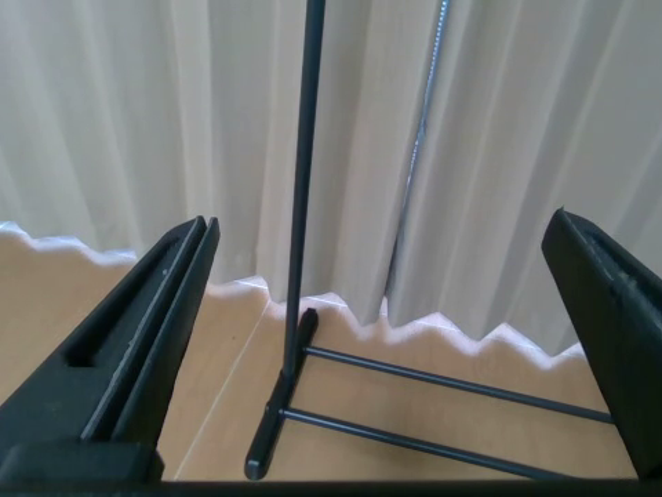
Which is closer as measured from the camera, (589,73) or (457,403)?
(589,73)

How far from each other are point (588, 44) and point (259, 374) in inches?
34.35

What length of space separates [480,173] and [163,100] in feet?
2.178

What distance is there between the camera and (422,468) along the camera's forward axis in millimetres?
841

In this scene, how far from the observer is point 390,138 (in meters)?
0.851

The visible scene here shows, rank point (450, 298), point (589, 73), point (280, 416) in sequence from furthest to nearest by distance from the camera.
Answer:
point (450, 298), point (280, 416), point (589, 73)

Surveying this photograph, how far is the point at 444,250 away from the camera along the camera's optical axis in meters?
1.000

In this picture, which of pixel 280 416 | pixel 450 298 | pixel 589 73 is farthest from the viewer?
pixel 450 298

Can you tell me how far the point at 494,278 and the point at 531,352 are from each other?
0.242 metres

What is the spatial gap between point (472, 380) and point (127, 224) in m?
0.919

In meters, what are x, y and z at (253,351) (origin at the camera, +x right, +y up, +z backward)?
(-0.174, -0.235, -1.044)

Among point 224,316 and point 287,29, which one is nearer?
point 287,29

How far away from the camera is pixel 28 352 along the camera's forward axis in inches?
39.47

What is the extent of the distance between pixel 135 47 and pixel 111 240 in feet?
1.744

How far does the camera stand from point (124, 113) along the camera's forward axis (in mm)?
954

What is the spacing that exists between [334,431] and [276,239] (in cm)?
43.4

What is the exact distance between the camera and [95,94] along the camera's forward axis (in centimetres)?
95.3

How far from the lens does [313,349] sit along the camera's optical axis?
1.035 metres

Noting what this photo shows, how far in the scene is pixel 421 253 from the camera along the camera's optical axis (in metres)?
0.993

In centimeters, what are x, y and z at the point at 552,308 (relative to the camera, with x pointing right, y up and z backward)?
(49.4, -13.3, -98.0)

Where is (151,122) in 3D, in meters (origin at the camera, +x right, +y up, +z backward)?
(-0.378, 0.268, -0.973)

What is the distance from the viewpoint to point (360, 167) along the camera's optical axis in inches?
36.81

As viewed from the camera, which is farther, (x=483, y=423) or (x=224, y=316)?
(x=224, y=316)
